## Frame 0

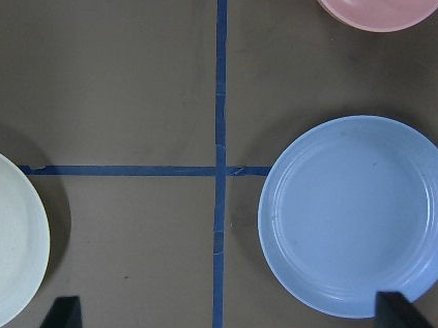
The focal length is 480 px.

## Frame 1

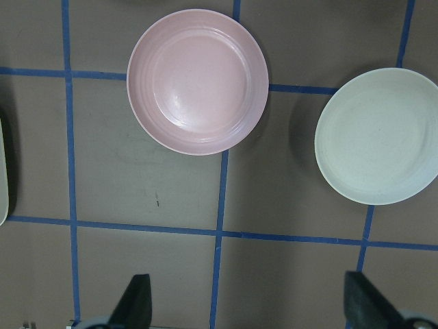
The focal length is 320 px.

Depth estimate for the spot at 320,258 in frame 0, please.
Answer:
50.0 centimetres or so.
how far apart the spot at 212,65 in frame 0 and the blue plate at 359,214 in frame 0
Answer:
Approximately 21.1 centimetres.
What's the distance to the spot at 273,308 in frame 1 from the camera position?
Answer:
Looks like 55.7 centimetres.
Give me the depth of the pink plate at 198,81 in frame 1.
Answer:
Depth: 46.2 centimetres.
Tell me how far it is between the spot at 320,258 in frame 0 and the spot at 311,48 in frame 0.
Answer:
About 21.2 centimetres apart.
